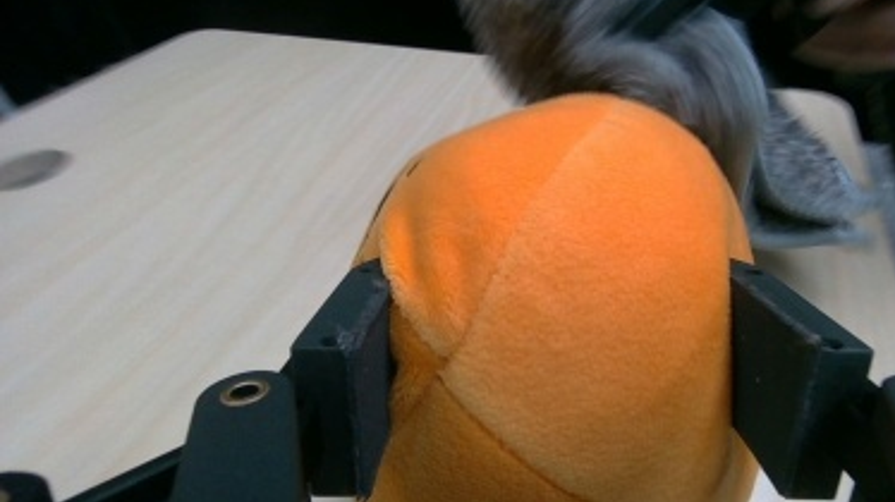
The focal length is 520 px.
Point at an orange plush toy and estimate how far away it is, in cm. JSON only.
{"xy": [558, 235], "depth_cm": 7.4}
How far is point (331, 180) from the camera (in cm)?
32.0
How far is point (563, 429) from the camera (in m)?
0.072
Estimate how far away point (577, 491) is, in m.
0.073
